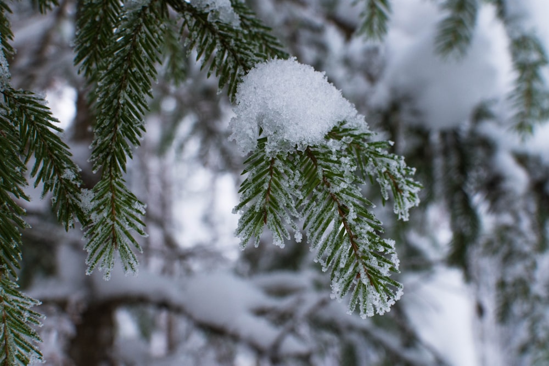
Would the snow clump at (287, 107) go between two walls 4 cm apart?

No

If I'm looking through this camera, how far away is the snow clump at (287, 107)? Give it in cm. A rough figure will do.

Approx. 22 cm

